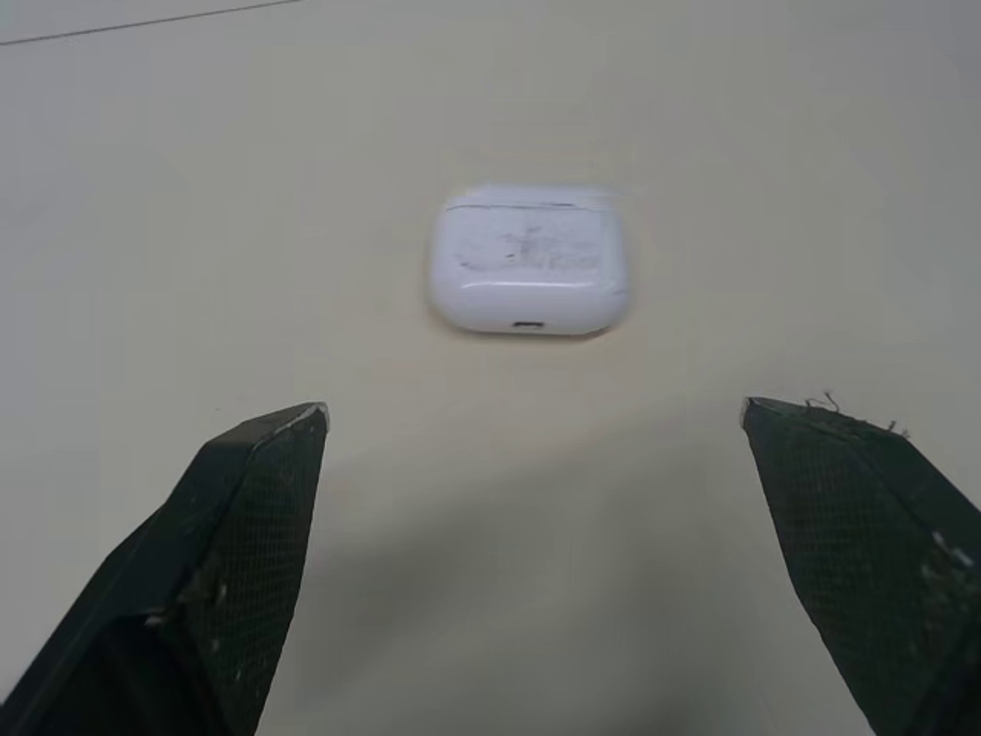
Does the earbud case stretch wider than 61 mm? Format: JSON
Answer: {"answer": false}
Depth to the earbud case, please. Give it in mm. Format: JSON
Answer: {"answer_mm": 141}
